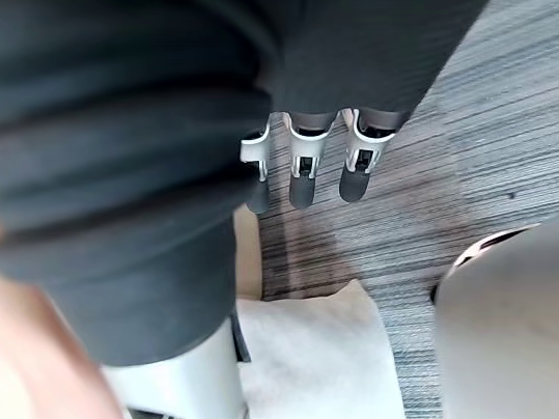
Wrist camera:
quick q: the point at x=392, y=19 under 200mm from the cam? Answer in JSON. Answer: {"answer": true}
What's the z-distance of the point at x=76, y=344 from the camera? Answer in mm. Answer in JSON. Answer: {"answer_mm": 157}
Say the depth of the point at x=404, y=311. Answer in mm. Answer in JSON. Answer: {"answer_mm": 490}
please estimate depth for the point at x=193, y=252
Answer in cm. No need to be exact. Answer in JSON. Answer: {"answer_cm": 6}
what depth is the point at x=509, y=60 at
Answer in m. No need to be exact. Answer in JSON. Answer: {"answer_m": 0.50}
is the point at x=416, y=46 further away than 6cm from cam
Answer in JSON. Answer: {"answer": true}
